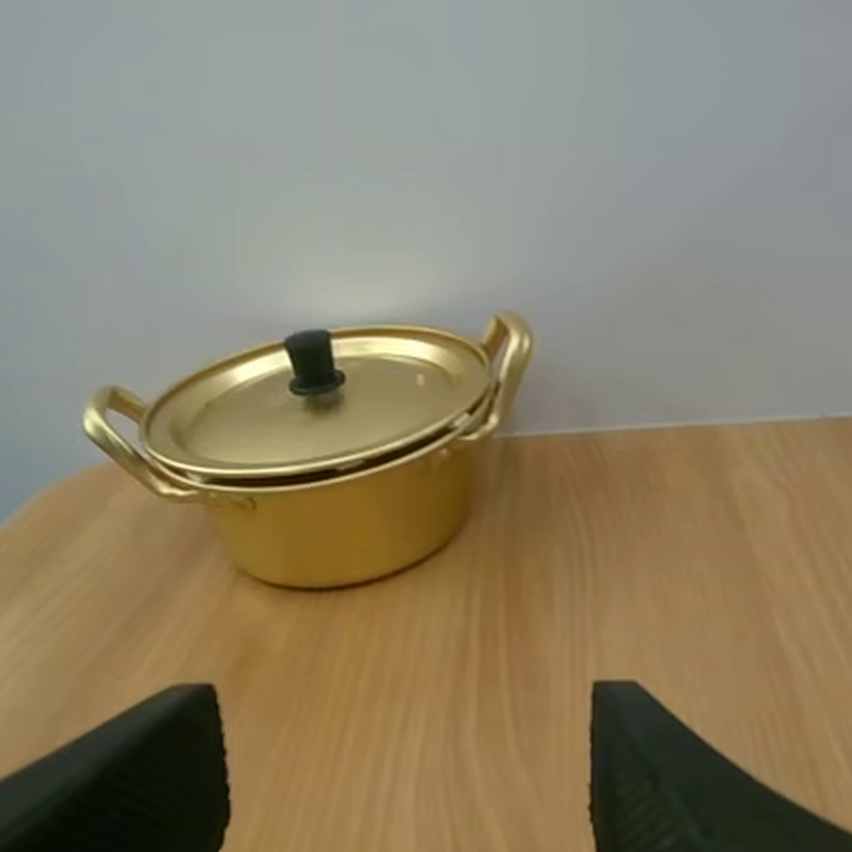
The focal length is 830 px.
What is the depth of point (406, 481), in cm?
36.2
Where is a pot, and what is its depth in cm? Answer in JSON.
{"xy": [343, 500], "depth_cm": 35.2}
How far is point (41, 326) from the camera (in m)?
0.490
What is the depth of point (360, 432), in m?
0.361
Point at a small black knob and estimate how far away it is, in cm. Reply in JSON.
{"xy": [313, 358], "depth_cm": 38.8}
